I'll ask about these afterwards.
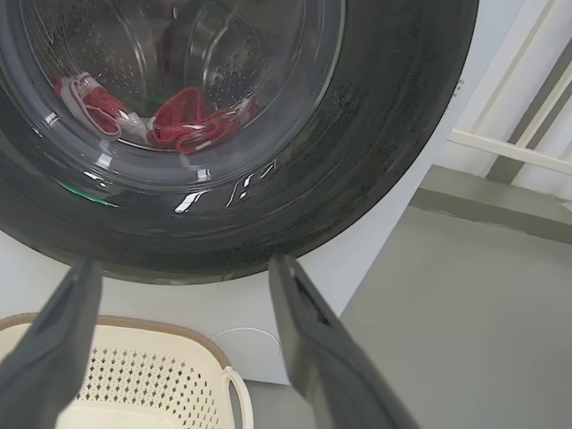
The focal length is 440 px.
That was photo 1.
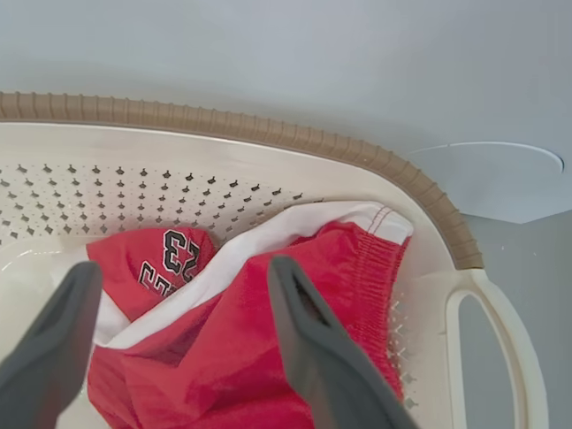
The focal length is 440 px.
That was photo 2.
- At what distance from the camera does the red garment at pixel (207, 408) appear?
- roughly 23 cm
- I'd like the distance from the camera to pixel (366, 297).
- roughly 22 cm
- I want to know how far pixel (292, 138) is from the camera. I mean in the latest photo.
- roughly 20 cm
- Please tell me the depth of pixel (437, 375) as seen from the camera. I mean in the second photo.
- roughly 22 cm
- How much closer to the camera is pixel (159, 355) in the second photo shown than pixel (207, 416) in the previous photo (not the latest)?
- 27 cm
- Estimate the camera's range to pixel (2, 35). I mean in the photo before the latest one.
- roughly 32 cm
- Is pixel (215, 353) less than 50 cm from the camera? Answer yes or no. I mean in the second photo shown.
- yes
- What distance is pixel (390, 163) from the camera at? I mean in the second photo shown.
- roughly 21 cm
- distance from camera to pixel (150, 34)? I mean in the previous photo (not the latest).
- roughly 40 cm
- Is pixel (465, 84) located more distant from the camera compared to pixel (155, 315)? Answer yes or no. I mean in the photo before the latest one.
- no
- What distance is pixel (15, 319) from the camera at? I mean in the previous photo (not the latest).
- roughly 43 cm
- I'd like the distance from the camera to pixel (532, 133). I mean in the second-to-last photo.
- roughly 148 cm
